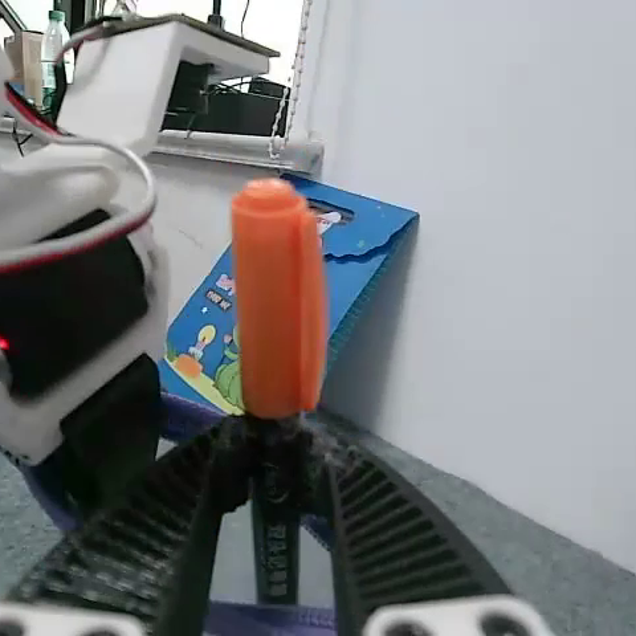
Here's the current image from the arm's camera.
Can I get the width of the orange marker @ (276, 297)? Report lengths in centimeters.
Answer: 1.8 centimeters
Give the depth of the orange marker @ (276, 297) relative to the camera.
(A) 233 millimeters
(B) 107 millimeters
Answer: B
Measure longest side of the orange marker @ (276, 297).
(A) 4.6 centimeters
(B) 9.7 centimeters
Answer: A
